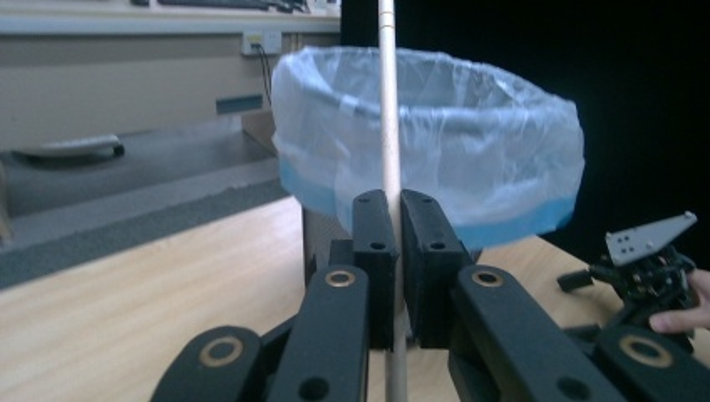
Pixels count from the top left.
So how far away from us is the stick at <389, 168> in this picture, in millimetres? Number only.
120
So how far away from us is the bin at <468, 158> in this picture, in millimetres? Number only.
241
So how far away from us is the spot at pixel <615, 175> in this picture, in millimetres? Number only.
1043
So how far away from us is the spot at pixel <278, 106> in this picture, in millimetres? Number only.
303
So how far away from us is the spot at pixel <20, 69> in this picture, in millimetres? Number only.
1095
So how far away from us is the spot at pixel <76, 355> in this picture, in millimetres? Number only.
351
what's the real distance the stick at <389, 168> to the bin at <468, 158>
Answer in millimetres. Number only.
138
